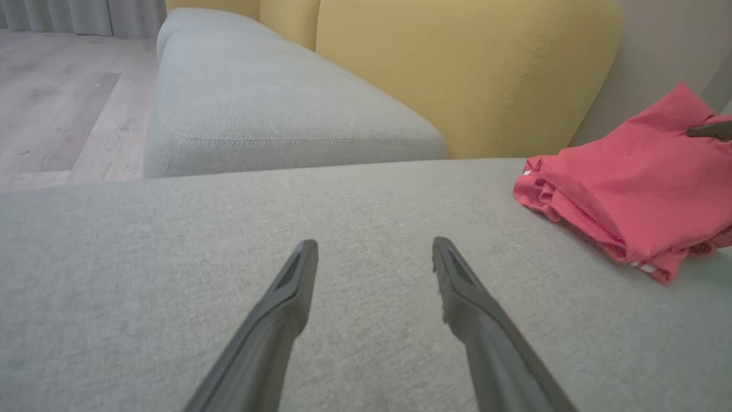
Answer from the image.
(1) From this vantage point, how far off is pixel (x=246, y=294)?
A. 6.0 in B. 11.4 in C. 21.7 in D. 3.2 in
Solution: A
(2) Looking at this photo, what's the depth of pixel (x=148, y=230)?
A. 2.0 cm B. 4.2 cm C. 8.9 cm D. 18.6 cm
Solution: D
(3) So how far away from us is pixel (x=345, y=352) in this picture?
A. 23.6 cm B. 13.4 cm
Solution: B
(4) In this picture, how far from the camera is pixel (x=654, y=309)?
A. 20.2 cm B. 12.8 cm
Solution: A
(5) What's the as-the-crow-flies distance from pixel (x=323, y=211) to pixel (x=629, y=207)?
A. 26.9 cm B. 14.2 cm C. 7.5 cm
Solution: A
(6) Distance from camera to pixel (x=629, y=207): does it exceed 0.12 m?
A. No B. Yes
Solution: B
